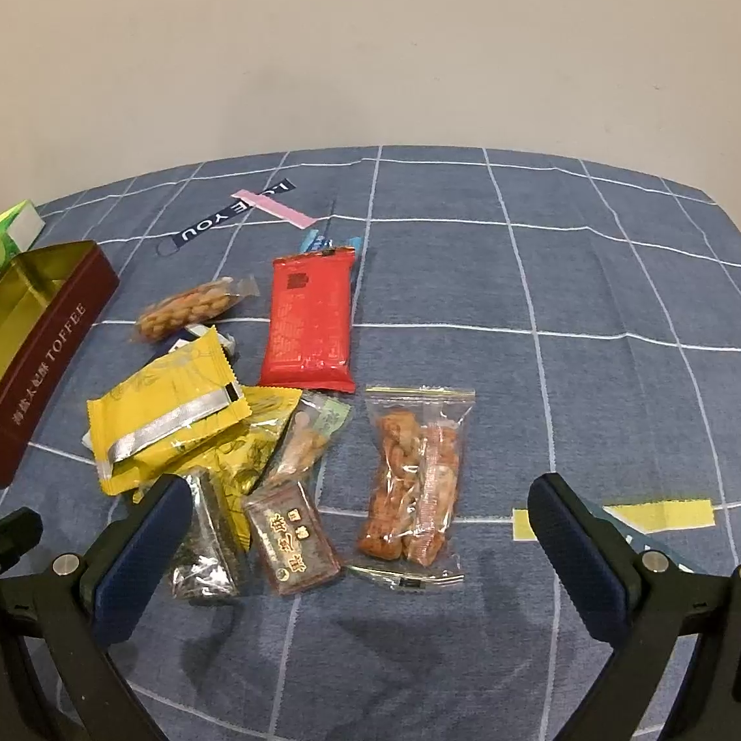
If you set the small brown packet at (298, 554) next to the red packet at (309, 331) on a table, which would be smaller?
a. the red packet
b. the small brown packet
Answer:
b.
In the displayed image, does the blue cloth at (661, 375) lie down or up relative to the small brown packet at (298, 554)?
a. up
b. down
Answer:
a.
In the picture, would the small brown packet at (298, 554) be moved right or left to get to the blue cloth at (661, 375)?
a. right
b. left
Answer:
a.
The red packet at (309, 331) stays put; to reach it, must the small brown packet at (298, 554) move farther from the camera or closer to it?
a. farther
b. closer
Answer:
a.
In the photo, does the blue cloth at (661, 375) lie right or left of the red packet at (309, 331)?
a. right
b. left
Answer:
a.
Taking the red packet at (309, 331) as the starting point, is the small brown packet at (298, 554) up or down in the frame?
a. up
b. down
Answer:
b.
